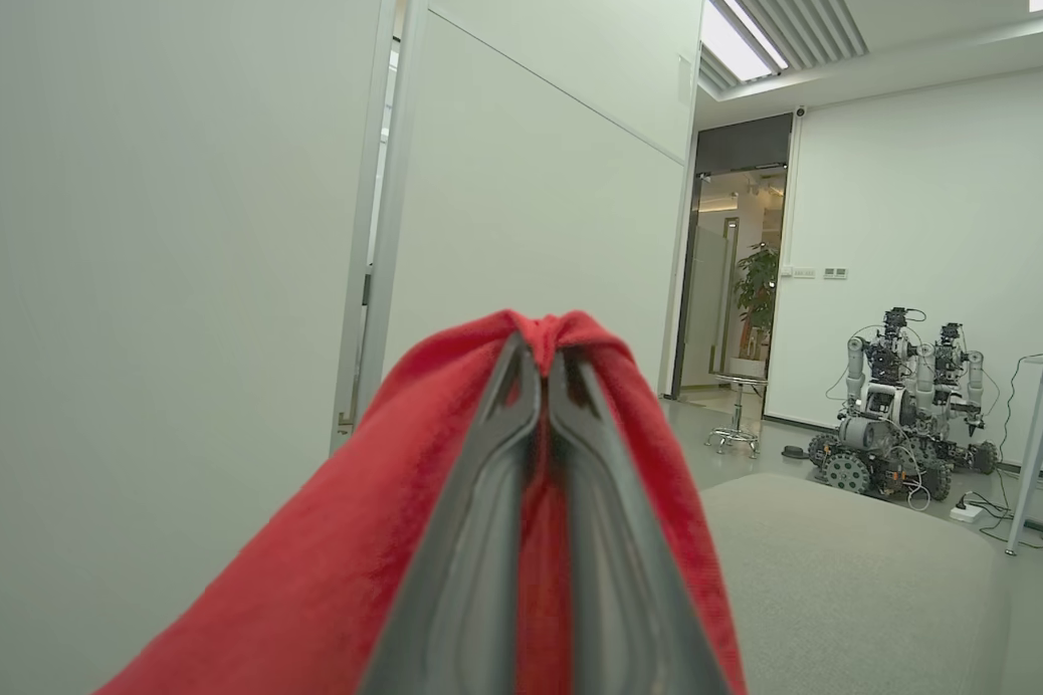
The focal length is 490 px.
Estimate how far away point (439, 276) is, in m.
0.949
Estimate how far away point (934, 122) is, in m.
3.432
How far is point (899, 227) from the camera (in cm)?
354.8
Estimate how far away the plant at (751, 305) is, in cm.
428.4
